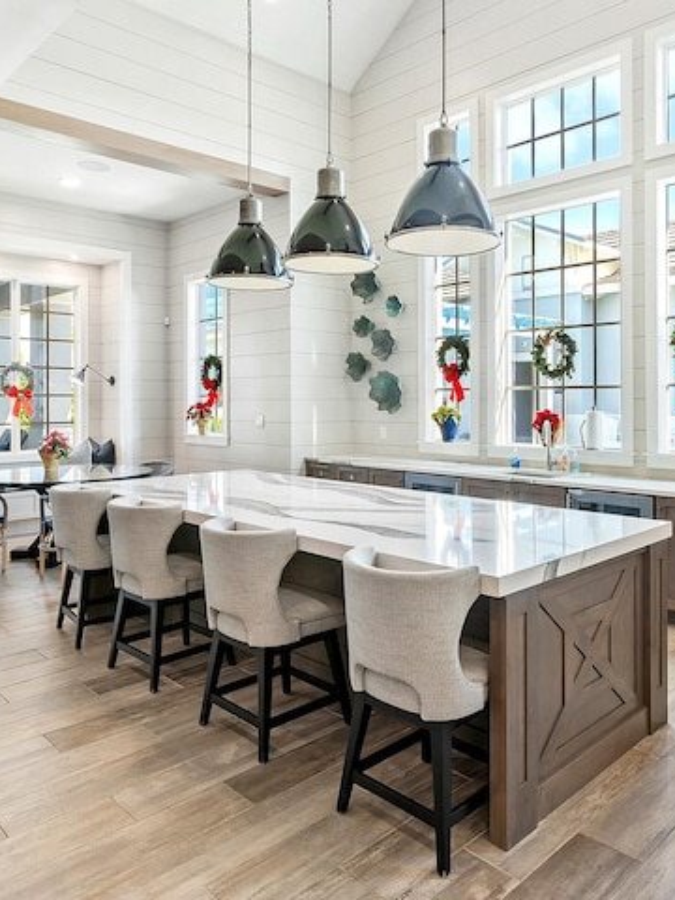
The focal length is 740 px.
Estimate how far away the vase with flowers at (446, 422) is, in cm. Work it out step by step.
Edges: (446, 403), (446, 442)
Real span ≈ 32.6 cm
Apparent span = 442 - 403 = 39 px
Distance from the camera = focal length × real span / apparent span = 740 × 32.6 / 39 = 618.6 cm
